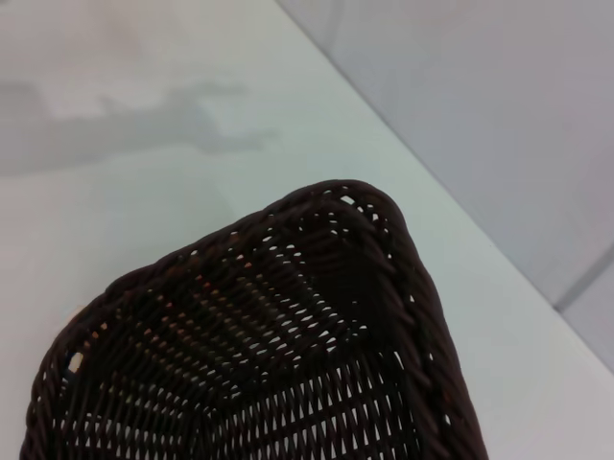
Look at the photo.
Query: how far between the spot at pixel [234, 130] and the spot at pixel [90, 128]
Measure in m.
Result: 0.134
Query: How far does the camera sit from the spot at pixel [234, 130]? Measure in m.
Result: 0.582
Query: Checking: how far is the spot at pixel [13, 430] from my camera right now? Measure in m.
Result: 0.351
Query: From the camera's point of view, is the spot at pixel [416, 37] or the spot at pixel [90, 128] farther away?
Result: spot at pixel [416, 37]
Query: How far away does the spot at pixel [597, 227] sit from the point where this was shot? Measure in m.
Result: 0.510
